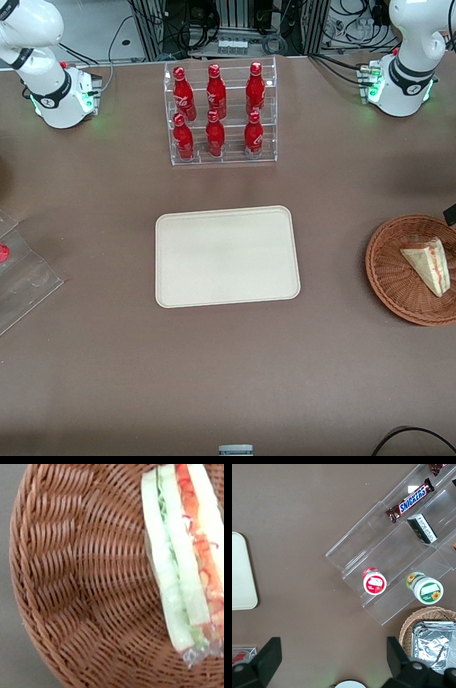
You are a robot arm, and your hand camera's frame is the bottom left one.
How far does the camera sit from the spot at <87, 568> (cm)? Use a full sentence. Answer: The depth of the spot at <87, 568> is 36.5 centimetres.
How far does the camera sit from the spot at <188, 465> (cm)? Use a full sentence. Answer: The depth of the spot at <188, 465> is 30.6 centimetres.
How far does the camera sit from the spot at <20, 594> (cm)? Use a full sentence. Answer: The depth of the spot at <20, 594> is 33.5 centimetres.
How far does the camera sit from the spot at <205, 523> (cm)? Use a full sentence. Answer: The depth of the spot at <205, 523> is 27.4 centimetres.
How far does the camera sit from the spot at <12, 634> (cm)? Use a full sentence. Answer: The depth of the spot at <12, 634> is 39.7 centimetres.
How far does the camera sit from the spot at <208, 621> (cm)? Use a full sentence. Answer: The depth of the spot at <208, 621> is 24.2 centimetres.
